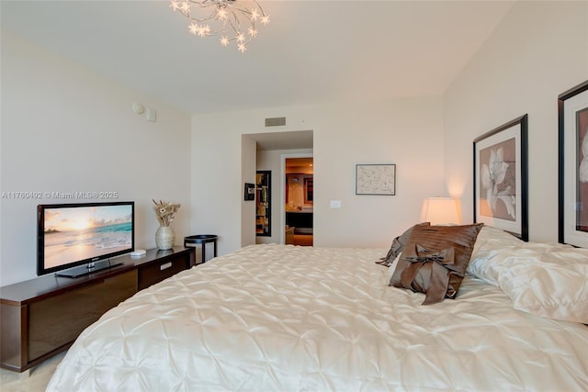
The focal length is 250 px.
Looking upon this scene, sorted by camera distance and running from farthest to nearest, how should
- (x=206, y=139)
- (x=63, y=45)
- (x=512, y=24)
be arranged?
(x=206, y=139) > (x=63, y=45) > (x=512, y=24)

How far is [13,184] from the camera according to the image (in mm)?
2074

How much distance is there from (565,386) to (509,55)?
2.02 metres

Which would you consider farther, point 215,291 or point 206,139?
point 206,139

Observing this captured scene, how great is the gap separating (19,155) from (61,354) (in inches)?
65.2

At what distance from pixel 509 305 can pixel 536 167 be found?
3.29ft

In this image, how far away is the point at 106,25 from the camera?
1971mm

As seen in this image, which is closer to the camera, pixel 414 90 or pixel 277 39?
pixel 277 39

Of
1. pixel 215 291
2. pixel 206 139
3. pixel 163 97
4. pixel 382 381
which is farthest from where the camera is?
pixel 206 139

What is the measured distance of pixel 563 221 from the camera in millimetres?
1276

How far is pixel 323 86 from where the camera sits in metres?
3.07

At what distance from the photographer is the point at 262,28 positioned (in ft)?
6.57

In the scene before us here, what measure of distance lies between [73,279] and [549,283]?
9.89ft

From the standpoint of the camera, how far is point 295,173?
9109 millimetres

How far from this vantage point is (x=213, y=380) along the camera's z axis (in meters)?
0.87

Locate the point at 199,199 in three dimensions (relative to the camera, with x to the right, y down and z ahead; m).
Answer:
(-1.54, 0.06, 4.17)

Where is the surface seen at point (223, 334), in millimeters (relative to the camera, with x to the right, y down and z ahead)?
(-264, 521, 954)

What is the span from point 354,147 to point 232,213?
211cm

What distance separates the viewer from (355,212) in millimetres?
3561

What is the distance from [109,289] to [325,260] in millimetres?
1972

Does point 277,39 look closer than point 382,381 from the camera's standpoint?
No

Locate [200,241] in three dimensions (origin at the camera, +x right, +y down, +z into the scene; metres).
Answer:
(-1.37, 0.67, 3.72)

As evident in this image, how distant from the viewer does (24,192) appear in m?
2.14
